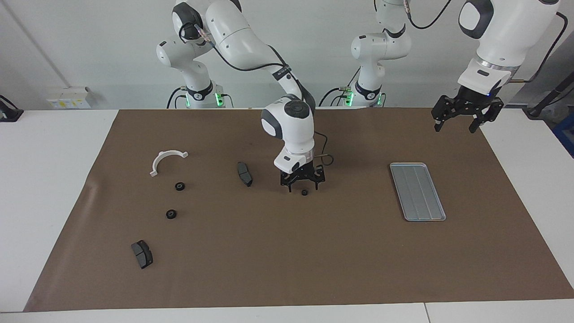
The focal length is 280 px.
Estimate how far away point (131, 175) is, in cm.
102.0
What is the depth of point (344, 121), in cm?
121.0
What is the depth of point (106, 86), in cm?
185.4
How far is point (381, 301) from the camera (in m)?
0.788
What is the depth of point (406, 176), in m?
1.040
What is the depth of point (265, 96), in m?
2.003
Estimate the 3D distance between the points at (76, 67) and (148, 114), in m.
0.971
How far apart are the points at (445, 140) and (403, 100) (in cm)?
103.0
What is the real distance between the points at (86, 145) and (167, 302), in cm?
73.3
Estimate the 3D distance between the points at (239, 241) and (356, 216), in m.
0.402
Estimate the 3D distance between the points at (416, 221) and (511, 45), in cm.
59.0
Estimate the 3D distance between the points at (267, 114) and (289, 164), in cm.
16.0
